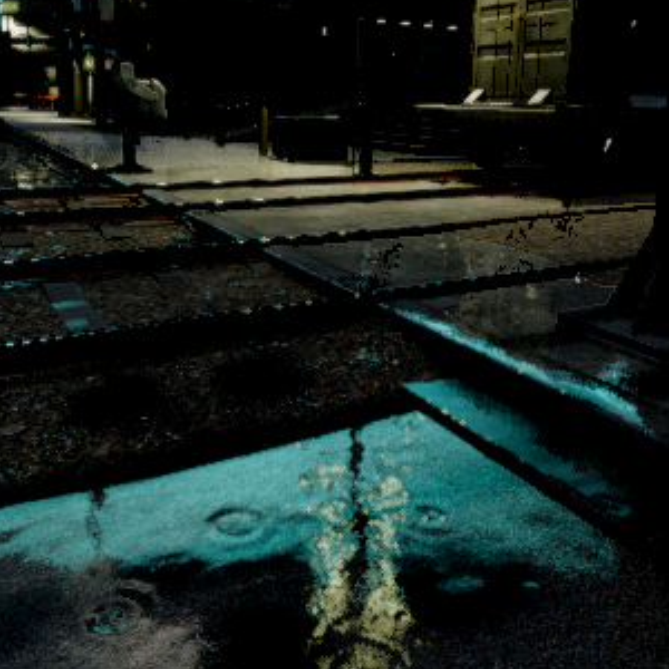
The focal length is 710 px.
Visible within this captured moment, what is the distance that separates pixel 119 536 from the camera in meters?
2.97

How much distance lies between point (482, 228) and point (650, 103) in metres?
6.19

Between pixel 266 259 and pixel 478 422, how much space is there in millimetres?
3370

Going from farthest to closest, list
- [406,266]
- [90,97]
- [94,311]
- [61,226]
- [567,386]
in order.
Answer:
[90,97] → [61,226] → [406,266] → [94,311] → [567,386]

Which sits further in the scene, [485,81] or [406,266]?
[485,81]

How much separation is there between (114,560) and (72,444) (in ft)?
2.91

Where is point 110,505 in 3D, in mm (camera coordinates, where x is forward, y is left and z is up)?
(3173, 943, -691)

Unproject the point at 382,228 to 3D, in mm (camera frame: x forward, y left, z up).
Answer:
(8155, -559, 1256)

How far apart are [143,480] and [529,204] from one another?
8.49 metres

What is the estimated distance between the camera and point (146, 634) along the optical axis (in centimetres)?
249

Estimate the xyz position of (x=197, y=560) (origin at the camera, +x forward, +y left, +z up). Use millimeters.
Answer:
(2844, 510, -817)

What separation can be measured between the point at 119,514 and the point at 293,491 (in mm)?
736

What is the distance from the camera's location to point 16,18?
67.4 metres

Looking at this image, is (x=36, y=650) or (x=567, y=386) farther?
(x=567, y=386)

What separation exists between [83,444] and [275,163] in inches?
505

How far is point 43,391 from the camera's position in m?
3.91

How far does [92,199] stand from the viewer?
34.6ft

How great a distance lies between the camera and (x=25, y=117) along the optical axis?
128 feet

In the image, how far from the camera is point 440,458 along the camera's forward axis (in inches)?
143

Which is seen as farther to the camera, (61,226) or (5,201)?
(5,201)

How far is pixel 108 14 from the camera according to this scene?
11885 mm

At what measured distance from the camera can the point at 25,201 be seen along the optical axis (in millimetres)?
9663

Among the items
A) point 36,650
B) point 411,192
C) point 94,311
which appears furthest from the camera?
point 411,192
